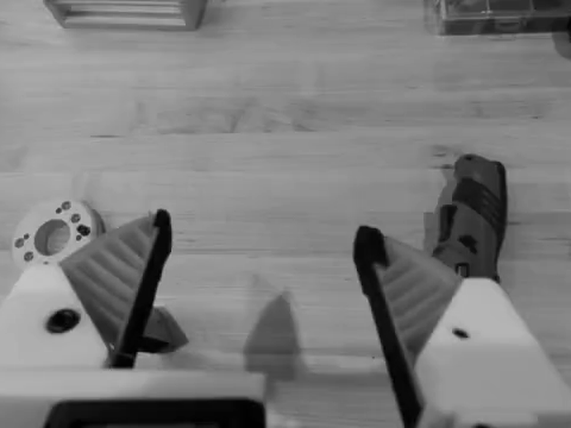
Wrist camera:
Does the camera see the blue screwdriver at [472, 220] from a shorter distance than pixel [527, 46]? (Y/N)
Y

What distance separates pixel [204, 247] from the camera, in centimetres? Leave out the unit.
42.6

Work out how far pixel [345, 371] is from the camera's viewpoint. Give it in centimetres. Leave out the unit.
37.9

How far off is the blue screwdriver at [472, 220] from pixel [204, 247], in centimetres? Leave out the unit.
24.4

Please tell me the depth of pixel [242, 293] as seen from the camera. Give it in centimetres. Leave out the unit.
40.8

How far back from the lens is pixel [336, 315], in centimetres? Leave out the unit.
39.5

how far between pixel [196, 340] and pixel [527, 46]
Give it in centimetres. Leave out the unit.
45.7

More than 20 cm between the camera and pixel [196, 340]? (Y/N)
Y

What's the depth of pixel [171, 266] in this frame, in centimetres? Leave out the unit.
42.1

